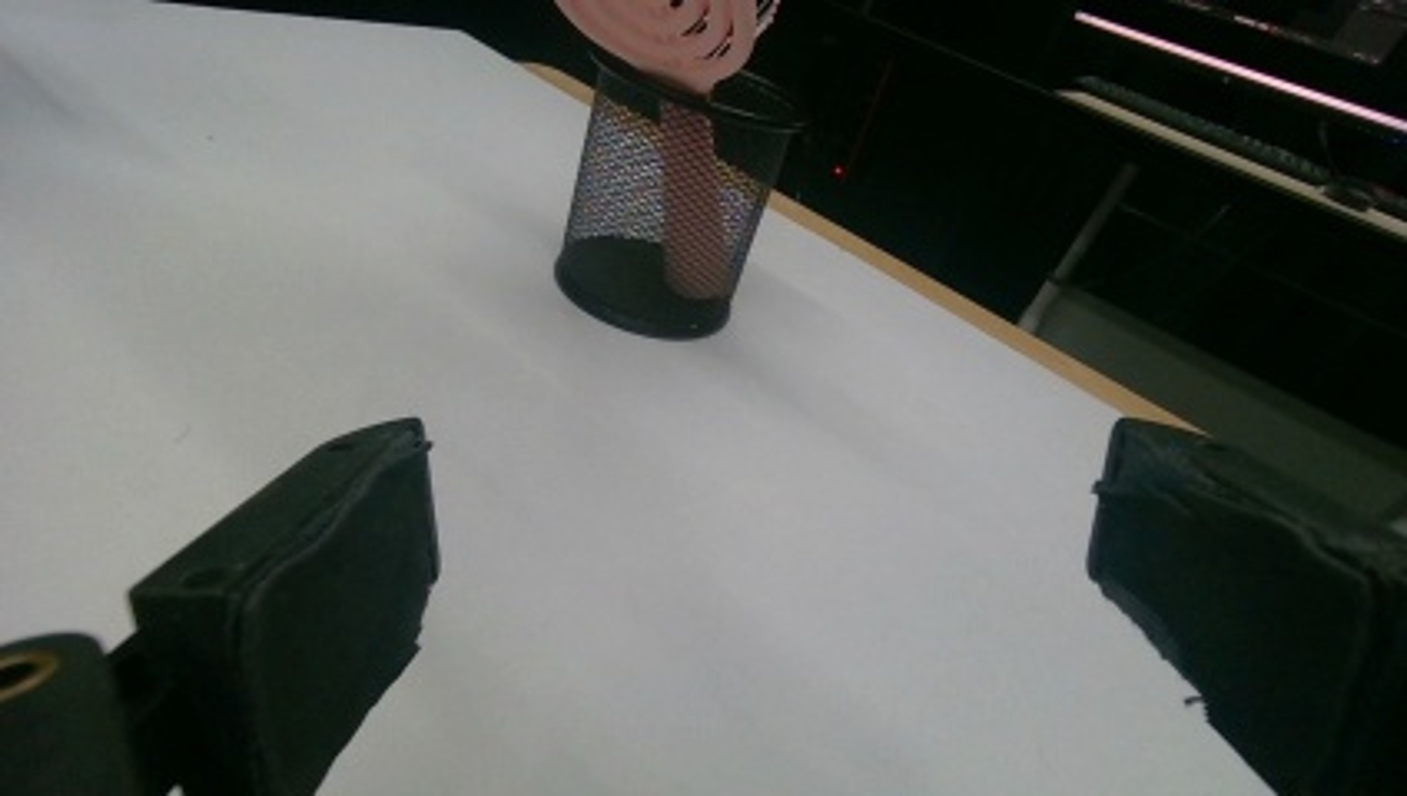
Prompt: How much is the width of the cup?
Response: 8cm

